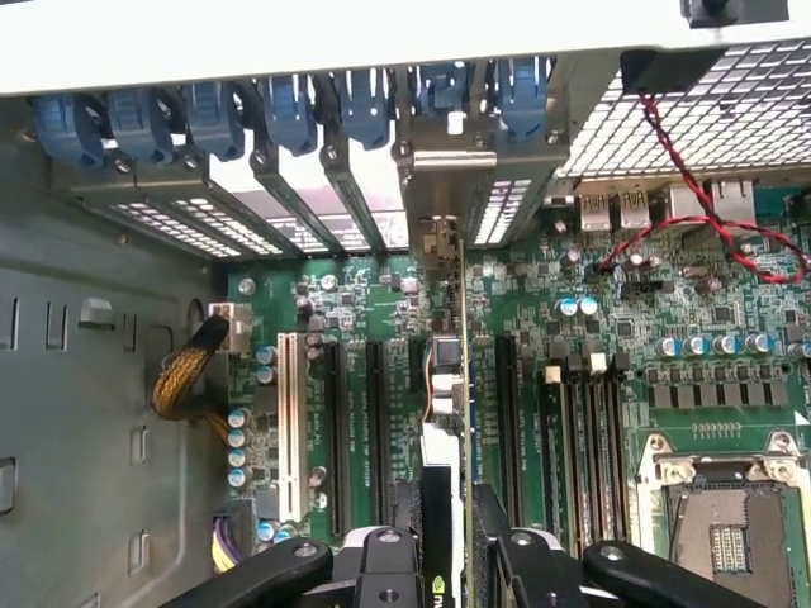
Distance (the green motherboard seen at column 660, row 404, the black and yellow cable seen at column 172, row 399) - 21 centimetres
